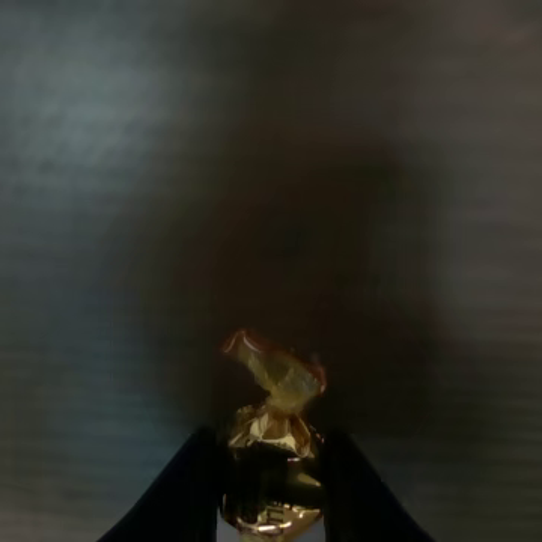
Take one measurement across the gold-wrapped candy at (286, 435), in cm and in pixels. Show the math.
Physical span ≈ 1.7 cm
Edge pixels: (227, 435), (319, 436)
Apparent span = √((319 − 227)² + (436 − 435)²) = 92 px
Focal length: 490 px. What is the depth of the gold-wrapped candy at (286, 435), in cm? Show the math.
Distance = focal length × physical span ÷ apparent span = 490 × 1.7 ÷ 92 = 9.1 cm
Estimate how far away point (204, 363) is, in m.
0.104
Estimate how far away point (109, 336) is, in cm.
10.2
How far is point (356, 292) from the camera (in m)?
0.100
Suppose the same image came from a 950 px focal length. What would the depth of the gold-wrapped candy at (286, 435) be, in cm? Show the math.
Distance = focal length × physical span ÷ apparent span = 950 × 1.7 ÷ 92 = 17.6 cm
